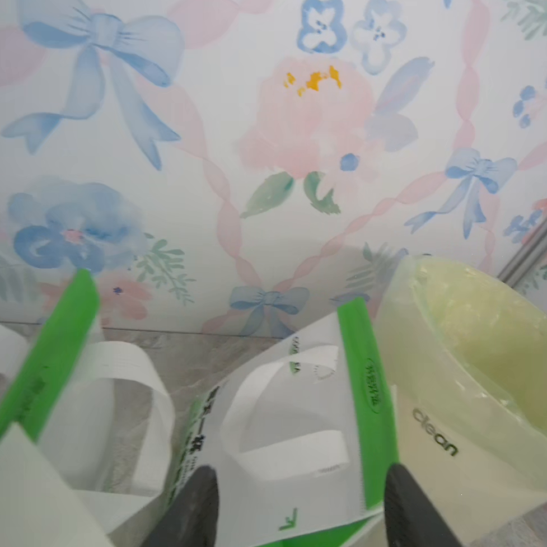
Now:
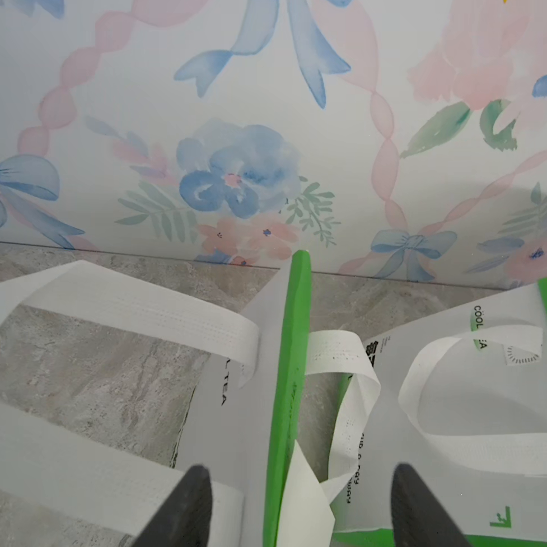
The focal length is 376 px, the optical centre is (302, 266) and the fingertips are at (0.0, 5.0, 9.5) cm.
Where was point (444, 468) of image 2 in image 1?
[250, 486]
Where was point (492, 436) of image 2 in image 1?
[285, 442]
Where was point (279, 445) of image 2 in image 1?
out of view
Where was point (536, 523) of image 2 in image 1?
[314, 515]
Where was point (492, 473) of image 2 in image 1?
[286, 479]
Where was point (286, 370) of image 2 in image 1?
[30, 368]
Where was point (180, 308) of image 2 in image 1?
out of view
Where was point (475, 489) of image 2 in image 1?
[272, 498]
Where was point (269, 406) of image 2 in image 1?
[2, 399]
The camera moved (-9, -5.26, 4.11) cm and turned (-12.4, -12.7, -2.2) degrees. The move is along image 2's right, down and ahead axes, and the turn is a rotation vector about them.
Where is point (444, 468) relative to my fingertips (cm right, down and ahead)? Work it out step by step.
Match in image 1: (250, 486)
Lens distortion: small
With the camera's turn undone = (250, 486) rotated by (12.4, 12.7, 2.2) degrees = (329, 386)
Disparity in x = 329 − 444 = -115 px
Pixels from centre = 329 − 302 = 27 px
Depth = (focal length × move right − pixels from centre × move ahead) ÷ disparity = (376 × (-9) − 27 × 4.11) ÷ (-115) = (-3384 − 110.97) ÷ (-115) = -3494.97 ÷ (-115) = 30.4 cm
Right of the camera ≈ 11.4 cm
Down from the camera ≈ 15.4 cm
From the fingertips = (right, down, depth) − fingertips = (11.4, 15.4, 30.4) − (0.0, 5.0, 9.5) = (11.4, 10.4, 20.9) cm
Is that point where the fingertips would close? no
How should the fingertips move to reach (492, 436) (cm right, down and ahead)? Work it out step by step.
Match in image 1: (285, 442)
Lens distortion: small
With the camera's turn undone = (285, 442) rotated by (12.4, 12.7, 2.2) degrees = (363, 353)
Disparity in x = 363 − 492 = -129 px
Pixels from centre = 363 − 302 = 61 px
Depth = (focal length × move right − pixels from centre × move ahead) ÷ disparity = (376 × (-9) − 61 × 4.11) ÷ (-129) = (-3384 − 250.71) ÷ (-129) = -3634.71 ÷ (-129) = 28.2 cm
Right of the camera ≈ 14.4 cm
Down from the camera ≈ 11.9 cm
From the fingertips = (right, down, depth) − fingertips = (14.4, 11.9, 28.2) − (0.0, 5.0, 9.5) = (14.4, 6.9, 18.7) cm
Is that point where the fingertips would close? no
